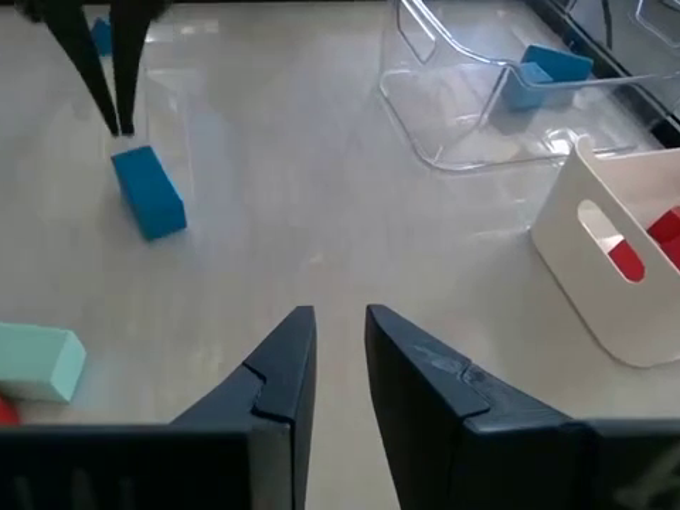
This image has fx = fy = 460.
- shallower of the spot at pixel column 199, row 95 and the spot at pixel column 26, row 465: spot at pixel column 26, row 465
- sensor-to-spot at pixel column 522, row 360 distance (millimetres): 293
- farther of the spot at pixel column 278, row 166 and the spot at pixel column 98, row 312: spot at pixel column 278, row 166
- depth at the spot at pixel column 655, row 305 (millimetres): 263
